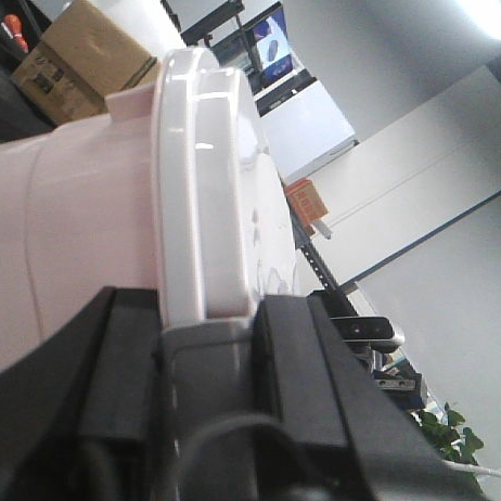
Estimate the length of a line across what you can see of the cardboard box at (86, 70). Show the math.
True size ≈ 23.3 cm
Edge pixels: (48, 115), (121, 30)
Size in the image = √((121 - 48)² + (115 - 30)²) = 112 px
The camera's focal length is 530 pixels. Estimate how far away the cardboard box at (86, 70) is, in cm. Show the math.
Depth = focal length · true size / size in the image = 530 · 23.3 / 112 = 110.3 cm
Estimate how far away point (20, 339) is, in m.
0.14
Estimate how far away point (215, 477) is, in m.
0.09
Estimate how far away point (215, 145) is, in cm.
11.6
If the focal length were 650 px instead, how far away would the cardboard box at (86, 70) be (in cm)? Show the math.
Depth = focal length · true size / size in the image = 650 · 23.3 / 112 = 135.2 cm
